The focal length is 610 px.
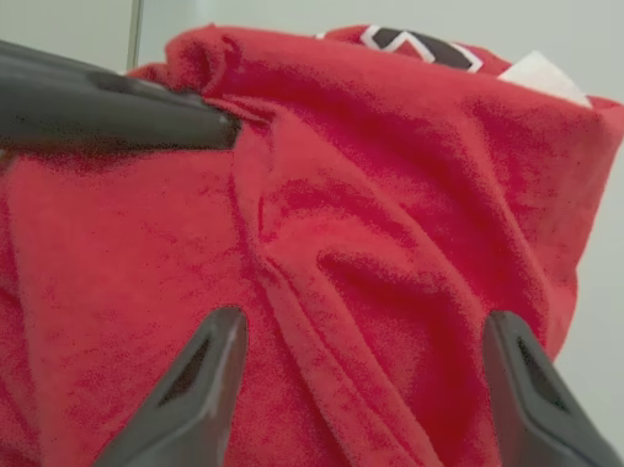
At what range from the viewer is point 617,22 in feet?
1.836

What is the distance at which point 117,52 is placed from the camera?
0.863m

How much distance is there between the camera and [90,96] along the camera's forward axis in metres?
0.101

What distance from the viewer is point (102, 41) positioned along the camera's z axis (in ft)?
2.777

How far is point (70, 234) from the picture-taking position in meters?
0.103

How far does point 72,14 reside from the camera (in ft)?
2.647

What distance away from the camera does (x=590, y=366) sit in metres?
0.571

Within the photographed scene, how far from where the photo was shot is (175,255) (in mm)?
110

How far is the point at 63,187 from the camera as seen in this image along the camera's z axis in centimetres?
10.4
